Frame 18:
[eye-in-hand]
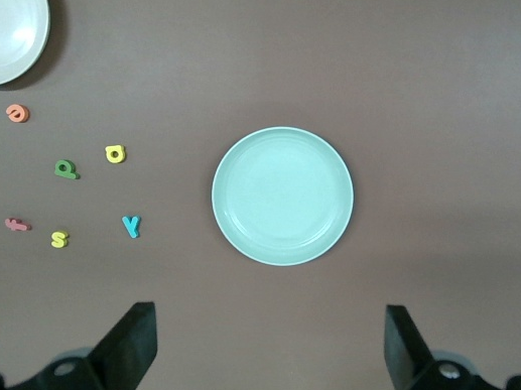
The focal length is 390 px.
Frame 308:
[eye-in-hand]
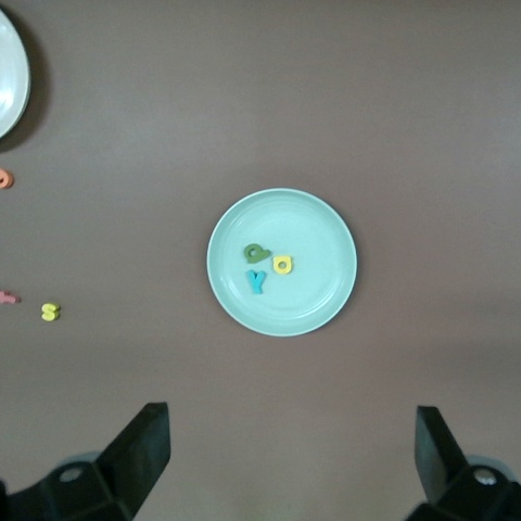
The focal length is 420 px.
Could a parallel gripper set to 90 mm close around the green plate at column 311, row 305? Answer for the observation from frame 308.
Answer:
no
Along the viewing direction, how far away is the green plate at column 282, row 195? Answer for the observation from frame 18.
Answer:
approximately 570 mm
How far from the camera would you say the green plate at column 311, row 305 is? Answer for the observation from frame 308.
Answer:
approximately 585 mm
